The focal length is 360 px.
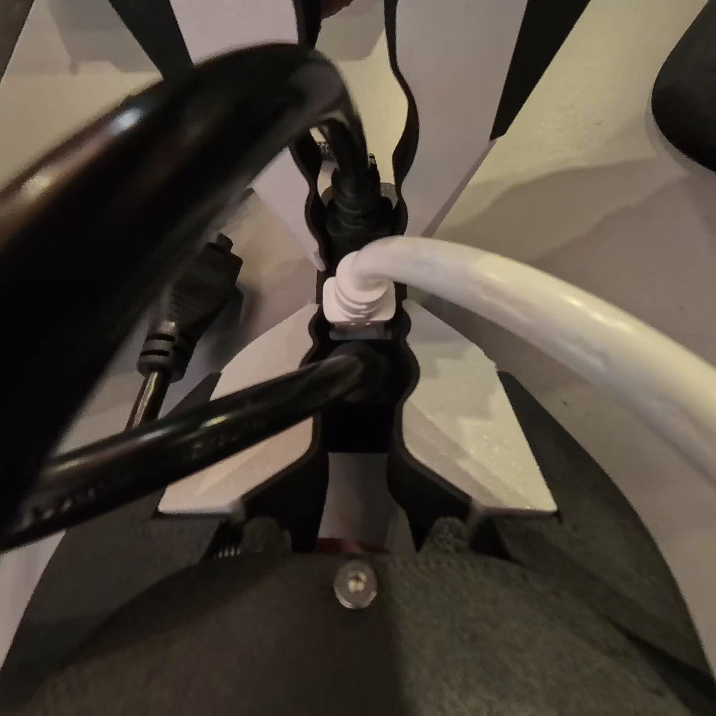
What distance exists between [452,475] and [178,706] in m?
0.049

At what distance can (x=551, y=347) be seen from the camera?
4.3cm

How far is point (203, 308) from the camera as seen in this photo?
145 mm

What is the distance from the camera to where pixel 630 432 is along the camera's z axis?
154 millimetres

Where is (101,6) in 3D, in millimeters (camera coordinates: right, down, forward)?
(-171, -235, 221)

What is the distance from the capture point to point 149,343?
0.439 ft

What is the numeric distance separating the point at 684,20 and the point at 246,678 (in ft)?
1.144

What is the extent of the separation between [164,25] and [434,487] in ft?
0.346

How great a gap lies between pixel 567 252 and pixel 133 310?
19.3 centimetres

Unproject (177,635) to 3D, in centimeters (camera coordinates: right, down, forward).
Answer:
(-2.2, 3.4, 4.7)

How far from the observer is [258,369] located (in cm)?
9.3

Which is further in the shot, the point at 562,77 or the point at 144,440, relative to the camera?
the point at 562,77

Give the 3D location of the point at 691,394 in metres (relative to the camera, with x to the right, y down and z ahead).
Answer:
(0.033, 0.003, 0.035)

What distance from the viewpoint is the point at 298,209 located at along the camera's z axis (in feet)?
0.350

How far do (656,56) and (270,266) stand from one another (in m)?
0.251

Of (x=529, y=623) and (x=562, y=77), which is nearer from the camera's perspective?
(x=529, y=623)

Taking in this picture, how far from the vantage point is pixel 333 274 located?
13.8cm

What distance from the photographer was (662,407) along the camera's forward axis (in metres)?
0.037

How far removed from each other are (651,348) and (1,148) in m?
0.314

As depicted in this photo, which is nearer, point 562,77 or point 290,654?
point 290,654

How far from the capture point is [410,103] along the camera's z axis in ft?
0.274
